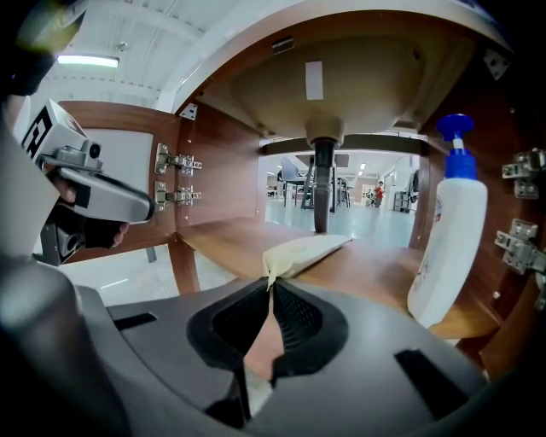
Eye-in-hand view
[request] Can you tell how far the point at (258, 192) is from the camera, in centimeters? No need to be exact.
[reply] 50 centimeters.
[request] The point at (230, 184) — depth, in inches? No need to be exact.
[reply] 15 inches.
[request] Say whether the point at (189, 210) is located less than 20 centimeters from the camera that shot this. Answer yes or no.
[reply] No.
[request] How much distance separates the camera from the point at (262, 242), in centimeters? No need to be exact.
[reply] 23 centimeters.
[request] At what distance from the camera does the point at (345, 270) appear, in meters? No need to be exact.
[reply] 0.15 meters.
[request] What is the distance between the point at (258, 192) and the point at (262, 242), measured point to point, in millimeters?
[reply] 307 millimeters.
